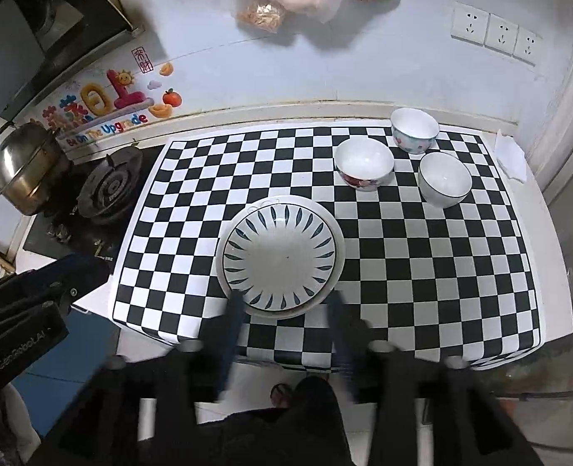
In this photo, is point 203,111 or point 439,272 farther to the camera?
point 203,111

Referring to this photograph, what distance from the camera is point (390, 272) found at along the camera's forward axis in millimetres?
385

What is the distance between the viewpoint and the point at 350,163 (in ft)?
1.561

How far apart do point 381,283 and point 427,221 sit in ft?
0.489

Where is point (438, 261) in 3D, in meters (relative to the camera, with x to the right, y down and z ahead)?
(0.255, 0.047, 0.377)

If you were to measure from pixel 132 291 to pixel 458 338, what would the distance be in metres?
0.591

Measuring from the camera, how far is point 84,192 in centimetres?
56.4

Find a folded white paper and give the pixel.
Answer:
(510,154)

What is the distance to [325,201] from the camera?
0.469 meters

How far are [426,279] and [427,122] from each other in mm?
341

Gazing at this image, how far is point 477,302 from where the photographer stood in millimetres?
328

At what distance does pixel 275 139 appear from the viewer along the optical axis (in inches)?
22.72

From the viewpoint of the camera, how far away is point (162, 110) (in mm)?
618

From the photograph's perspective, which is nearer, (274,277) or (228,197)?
(274,277)

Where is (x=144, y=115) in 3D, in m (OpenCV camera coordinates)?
(-0.427, -0.353, 0.634)

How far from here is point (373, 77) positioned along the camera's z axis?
479 mm

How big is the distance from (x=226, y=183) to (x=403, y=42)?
1.604 feet

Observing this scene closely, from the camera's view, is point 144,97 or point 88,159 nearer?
point 144,97
